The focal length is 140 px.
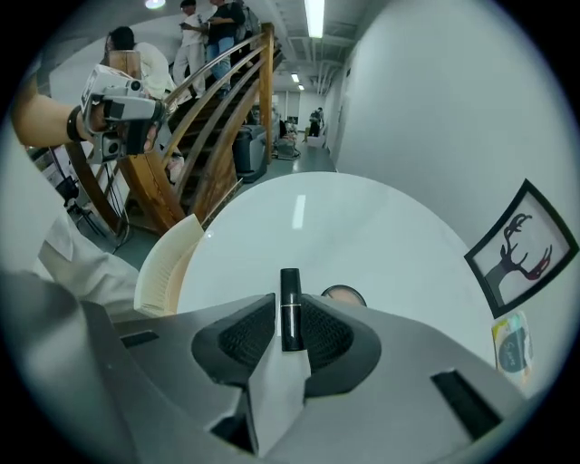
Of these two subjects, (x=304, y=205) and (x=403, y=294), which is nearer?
(x=403, y=294)

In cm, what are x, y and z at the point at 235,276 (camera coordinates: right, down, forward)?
(-6.5, 5.8, 15.2)

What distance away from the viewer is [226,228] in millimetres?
203

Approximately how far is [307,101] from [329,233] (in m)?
5.168

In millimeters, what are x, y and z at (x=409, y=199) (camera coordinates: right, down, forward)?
(327, -78, 301)

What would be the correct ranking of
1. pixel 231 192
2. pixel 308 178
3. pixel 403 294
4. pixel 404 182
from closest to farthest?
pixel 403 294
pixel 308 178
pixel 404 182
pixel 231 192

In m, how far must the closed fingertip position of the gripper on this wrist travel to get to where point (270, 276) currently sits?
0.051

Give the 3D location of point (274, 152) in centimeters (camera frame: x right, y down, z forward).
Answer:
(-30.1, -148.2, 246.9)

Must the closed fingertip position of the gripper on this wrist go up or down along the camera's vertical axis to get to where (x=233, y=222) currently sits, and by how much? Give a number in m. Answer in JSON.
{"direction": "up", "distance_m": 0.063}

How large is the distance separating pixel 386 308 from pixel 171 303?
1.285 ft

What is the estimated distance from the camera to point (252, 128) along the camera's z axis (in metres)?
1.426

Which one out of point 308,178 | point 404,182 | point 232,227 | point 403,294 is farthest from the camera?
point 404,182

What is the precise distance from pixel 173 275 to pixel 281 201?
0.312m

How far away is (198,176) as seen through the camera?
100.2 cm

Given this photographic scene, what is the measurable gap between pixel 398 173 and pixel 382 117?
1.755 ft

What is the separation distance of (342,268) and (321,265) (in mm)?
28

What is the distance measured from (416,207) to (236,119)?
1.770m

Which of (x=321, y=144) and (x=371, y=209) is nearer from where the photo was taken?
(x=371, y=209)

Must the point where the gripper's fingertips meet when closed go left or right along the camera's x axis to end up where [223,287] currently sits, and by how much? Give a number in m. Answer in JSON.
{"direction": "left", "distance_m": 0.069}

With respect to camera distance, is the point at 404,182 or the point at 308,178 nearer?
the point at 308,178

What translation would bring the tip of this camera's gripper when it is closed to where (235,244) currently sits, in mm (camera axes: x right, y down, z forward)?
(-70, -31, 78)

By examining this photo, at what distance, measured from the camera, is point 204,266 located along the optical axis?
156 mm

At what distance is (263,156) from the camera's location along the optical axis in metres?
1.807

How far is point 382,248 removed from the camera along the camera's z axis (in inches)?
7.46

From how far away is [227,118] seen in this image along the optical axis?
117.9cm

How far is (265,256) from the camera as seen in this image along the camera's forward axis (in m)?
0.174

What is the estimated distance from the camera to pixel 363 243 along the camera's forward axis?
19.6cm
